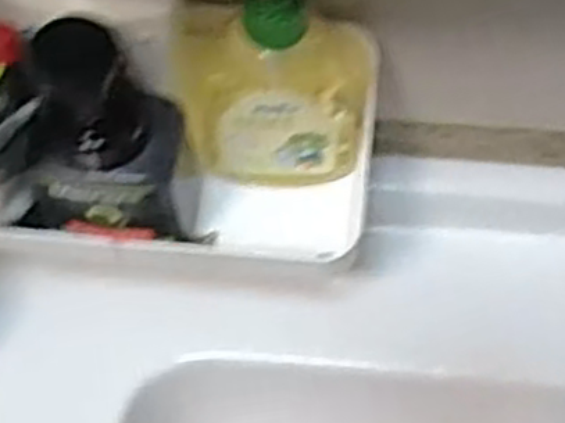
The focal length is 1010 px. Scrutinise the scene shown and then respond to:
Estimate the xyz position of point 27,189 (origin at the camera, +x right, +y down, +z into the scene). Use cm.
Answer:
(-13.0, -1.2, 52.1)

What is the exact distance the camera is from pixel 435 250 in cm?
63.7

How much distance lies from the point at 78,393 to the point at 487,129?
0.997 feet

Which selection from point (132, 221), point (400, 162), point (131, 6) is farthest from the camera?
point (400, 162)

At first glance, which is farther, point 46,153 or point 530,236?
point 530,236

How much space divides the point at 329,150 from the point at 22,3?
0.17 m

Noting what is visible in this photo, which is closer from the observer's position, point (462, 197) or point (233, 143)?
point (233, 143)

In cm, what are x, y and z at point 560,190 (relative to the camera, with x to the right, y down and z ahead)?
(17.4, -1.3, 62.1)

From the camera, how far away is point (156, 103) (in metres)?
0.49

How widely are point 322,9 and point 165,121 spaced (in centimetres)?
9.6

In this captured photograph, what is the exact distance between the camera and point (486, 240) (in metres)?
0.64

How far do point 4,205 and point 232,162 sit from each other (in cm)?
11.9

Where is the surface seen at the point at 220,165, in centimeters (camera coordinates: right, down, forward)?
(-3.4, -2.5, 55.1)

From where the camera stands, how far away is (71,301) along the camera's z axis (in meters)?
0.65

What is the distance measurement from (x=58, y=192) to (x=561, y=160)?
0.30 metres

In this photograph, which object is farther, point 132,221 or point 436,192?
point 436,192

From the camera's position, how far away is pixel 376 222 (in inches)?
24.86

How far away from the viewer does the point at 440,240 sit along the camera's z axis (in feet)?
2.09

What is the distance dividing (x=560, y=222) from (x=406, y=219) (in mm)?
97

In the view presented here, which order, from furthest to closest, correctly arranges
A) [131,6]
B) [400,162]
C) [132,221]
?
[400,162] > [132,221] > [131,6]

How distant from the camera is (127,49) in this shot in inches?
18.32

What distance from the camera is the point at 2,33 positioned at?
47.4 centimetres

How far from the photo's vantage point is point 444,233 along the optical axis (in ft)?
2.08
